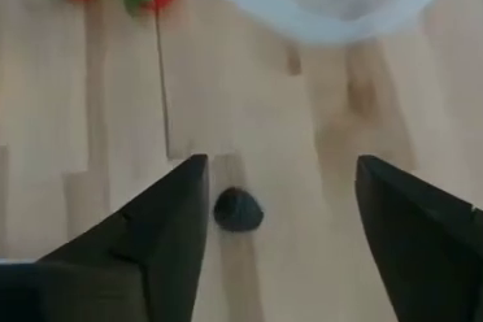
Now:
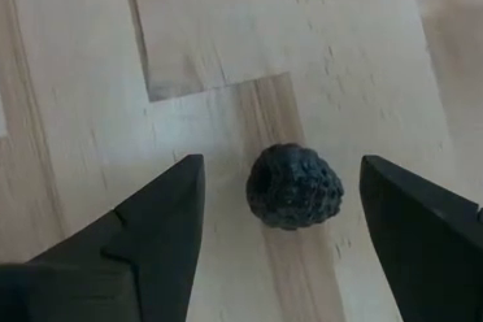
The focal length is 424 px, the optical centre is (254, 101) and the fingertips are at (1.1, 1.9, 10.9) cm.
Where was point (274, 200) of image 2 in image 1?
[227, 212]
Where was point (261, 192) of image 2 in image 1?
[221, 209]
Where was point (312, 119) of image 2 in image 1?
[252, 176]
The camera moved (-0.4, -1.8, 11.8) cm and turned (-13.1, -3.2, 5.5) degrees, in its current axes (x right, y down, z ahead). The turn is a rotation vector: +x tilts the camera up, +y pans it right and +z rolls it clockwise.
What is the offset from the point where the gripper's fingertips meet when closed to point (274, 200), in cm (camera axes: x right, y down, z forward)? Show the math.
Match in image 1: (227, 212)
Lens distortion: small
Corrected for the turn = (227, 212) rotated by (13.1, 3.2, -5.5) degrees = (257, 114)
Disparity in y = 114 − 200 = -86 px
Pixels from centre = 114 − 101 = 13 px
Depth = (focal length × move down − pixels from centre × move ahead) ÷ disparity = (424 × (-1.8) − 13 × 11.8) ÷ (-86) = (-763.2 − 153.4) ÷ (-86) = -916.6 ÷ (-86) = 10.7 cm
Right of the camera = (x − centre x) × depth ÷ focal length = (274 − 254) × 10.7 ÷ 424 = 0.5 cm
Down from the camera = (y − centre y) × depth ÷ focal length = (200 − 101) × 10.7 ÷ 424 = 2.5 cm
Offset = (right, down, depth) − fingertips = (0.5, 2.5, 10.7) − (1.1, 1.9, 10.9) = (-0.6, 0.6, -0.2) cm
Between the fingers? yes
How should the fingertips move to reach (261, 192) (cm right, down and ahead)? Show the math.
Match in image 1: (221, 209)
Lens distortion: small
Corrected for the turn = (221, 209) rotated by (13.1, 3.2, -5.5) degrees = (251, 111)
Disparity in y = 111 − 192 = -81 px
Pixels from centre = 111 − 101 = 10 px
Depth = (focal length × move down − pixels from centre × move ahead) ÷ disparity = (424 × (-1.8) − 10 × 11.8) ÷ (-81) = (-763.2 − 118) ÷ (-81) = -881.2 ÷ (-81) = 10.9 cm
Right of the camera = (x − centre x) × depth ÷ focal length = (261 − 254) × 10.9 ÷ 424 = 0.2 cm
Down from the camera = (y − centre y) × depth ÷ focal length = (192 − 101) × 10.9 ÷ 424 = 2.3 cm
Offset = (right, down, depth) − fingertips = (0.2, 2.3, 10.9) − (1.1, 1.9, 10.9) = (-0.9, 0.4, 0.0) cm
Between the fingers? yes
